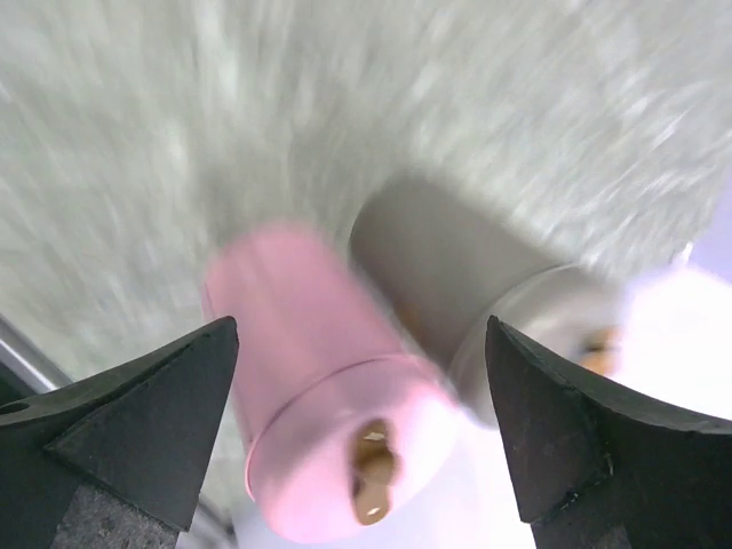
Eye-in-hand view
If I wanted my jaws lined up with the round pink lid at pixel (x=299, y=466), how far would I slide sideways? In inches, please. 1.0 inches left
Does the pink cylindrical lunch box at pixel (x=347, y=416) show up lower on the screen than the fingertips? yes
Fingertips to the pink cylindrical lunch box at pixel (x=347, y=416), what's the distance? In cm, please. around 5.9 centimetres
